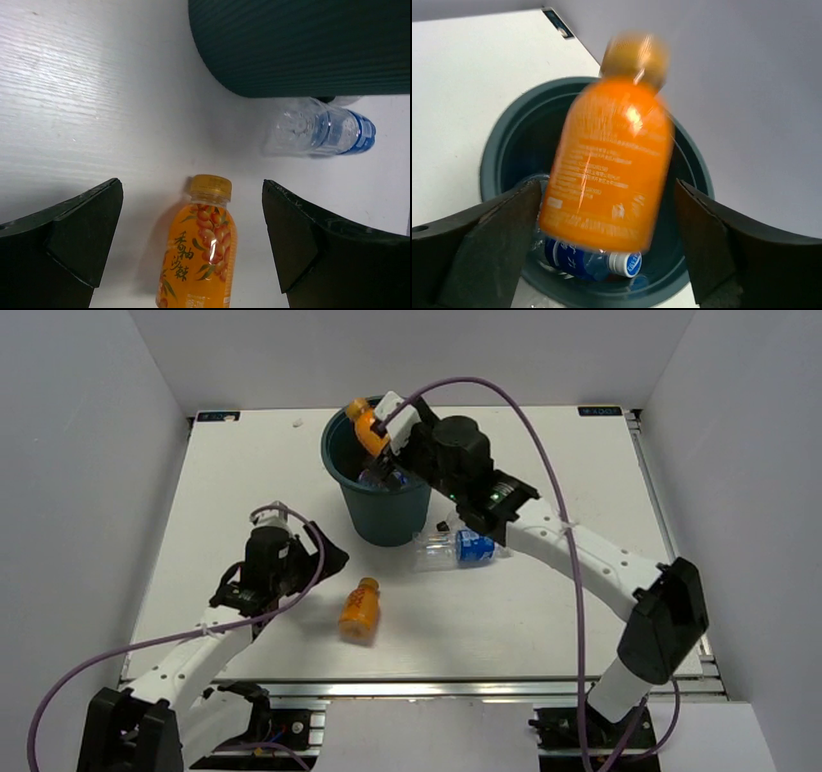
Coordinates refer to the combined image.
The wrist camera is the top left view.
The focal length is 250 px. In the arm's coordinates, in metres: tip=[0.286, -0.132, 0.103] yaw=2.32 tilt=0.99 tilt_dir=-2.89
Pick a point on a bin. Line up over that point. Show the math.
Bin: at (308, 48)
Going straight down, the gripper lands at: (134, 170)
Gap right in the image ≈ 0.068 m
Gap up in the image ≈ 0.085 m
Image right, in the arm's axes = (cos(yaw), sin(yaw)) = (cos(2.32), sin(2.32)) = (-0.681, 0.732)
Image up, in the arm's axes = (-sin(yaw), cos(yaw)) = (-0.732, -0.681)
Move = gap right × image right + gap up × image up = 0.068 × (-0.681, 0.732) + 0.085 × (-0.732, -0.681) = (-0.109, -0.008) m
Target = tip + move = (0.286, -0.132) + (-0.109, -0.008) = (0.177, -0.140) m
Distance to move = √((-0.109)² + (-0.008)²) = 0.109 m
Lined up before the move (within 0.02 m)? 0.109 ≥ 0.02, so no
